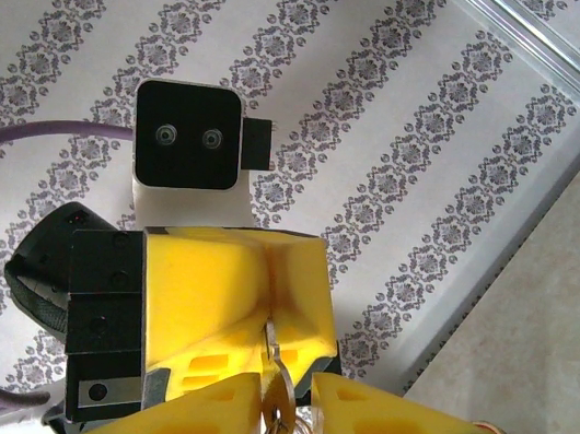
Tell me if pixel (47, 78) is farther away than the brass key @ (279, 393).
yes

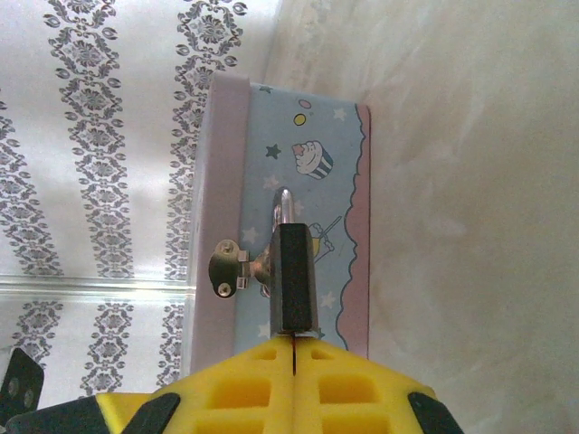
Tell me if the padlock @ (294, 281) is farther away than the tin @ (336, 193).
no

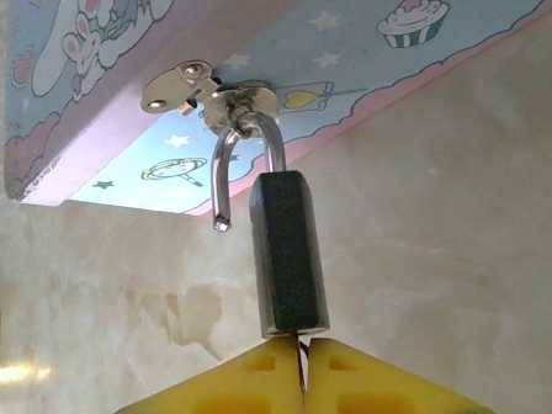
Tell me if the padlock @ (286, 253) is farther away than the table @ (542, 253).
no

